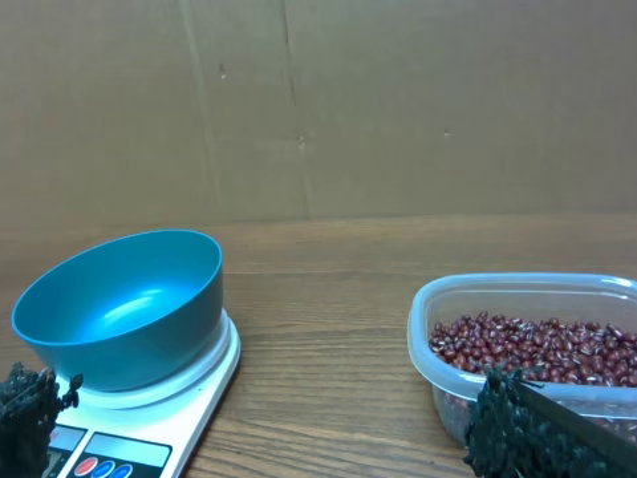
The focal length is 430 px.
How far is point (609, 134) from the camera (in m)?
0.51
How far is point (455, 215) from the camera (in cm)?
59.3
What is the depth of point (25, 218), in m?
0.82
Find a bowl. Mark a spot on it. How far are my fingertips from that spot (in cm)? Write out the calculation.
Where the fingertips would meet: pixel (269, 395), depth ≈ 9.5 cm
Bowl: pixel (117, 314), depth ≈ 41.1 cm
Forward = object depth − fingertip depth = 41.1 − 9.5 = 31.6 cm
Right of the fingertips ≈ -14.6 cm
Down from the fingertips ≈ 3.9 cm
Distance = √(forward² + right² + down²) = √(31.6² + (-14.6)² + 3.9²) = 35.0 cm
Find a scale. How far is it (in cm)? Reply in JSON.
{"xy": [129, 436], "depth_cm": 30.4}
